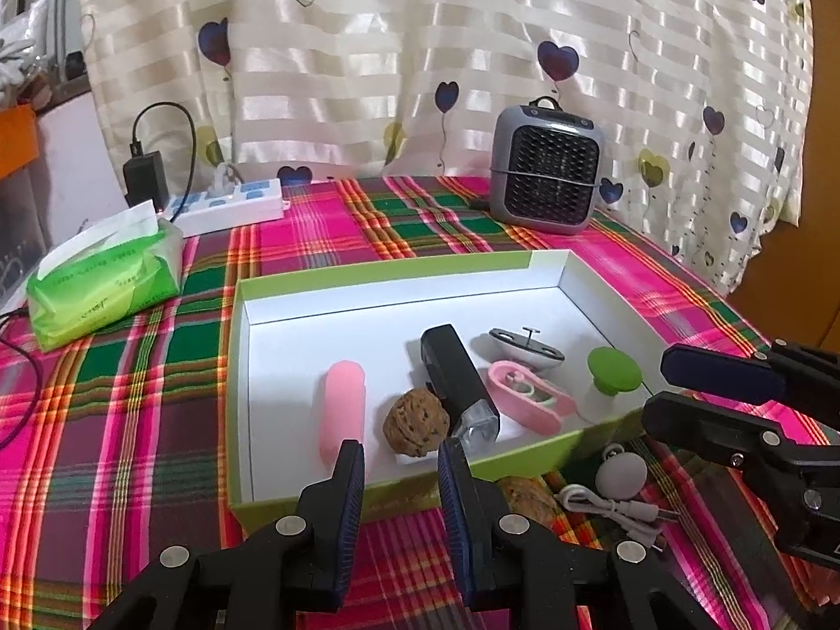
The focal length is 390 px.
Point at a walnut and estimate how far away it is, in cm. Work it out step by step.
Location: (415, 425)
Endpoints: (392, 448), (440, 401)
Size in the image = √((440 − 392)² + (448 − 401)²) = 67 px
Physical size ≈ 2.9 cm
Distance from the camera = focal length × physical size / size in the image = 390 × 2.9 / 67 = 16.9 cm
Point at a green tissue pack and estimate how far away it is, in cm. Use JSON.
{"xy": [122, 266], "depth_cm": 23.3}
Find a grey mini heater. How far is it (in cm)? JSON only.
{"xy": [548, 156], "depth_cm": 32.9}
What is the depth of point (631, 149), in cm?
49.7
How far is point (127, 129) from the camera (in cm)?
32.2
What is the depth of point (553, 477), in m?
0.17
